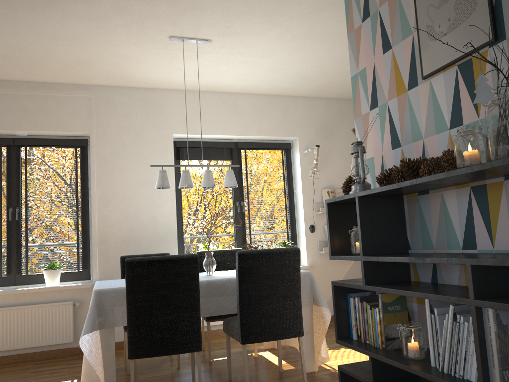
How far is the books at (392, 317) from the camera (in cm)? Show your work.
Edge pixels: (392, 294), (395, 349)
Real size ≈ 23.8 cm
Apparent size = √((395 − 392)² + (349 − 294)²) = 55 px
Focal length ≈ 440 px
Depth = focal length × real size ÷ apparent size = 440 × 23.8 ÷ 55 = 190.4 cm
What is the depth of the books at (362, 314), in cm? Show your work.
Edge pixels: (371, 294), (360, 341)
Real size ≈ 22.3 cm
Apparent size = √((371 − 360)² + (341 − 294)²) = 48 px
Depth = focal length × real size ÷ apparent size = 440 × 22.3 ÷ 48 = 204.4 cm
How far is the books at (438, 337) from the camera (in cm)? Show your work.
Edge pixels: (435, 301), (440, 366)
Real size ≈ 24.2 cm
Apparent size = √((440 − 435)² + (366 − 301)²) = 65 px
Depth = focal length × real size ÷ apparent size = 440 × 24.2 ÷ 65 = 163.8 cm
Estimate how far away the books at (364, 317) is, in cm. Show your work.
Edge pixels: (372, 295), (374, 346)
Real size ≈ 24.4 cm
Apparent size = √((374 − 372)² + (346 − 295)²) = 51 px
Depth = focal length × real size ÷ apparent size = 440 × 24.4 ÷ 51 = 210.5 cm
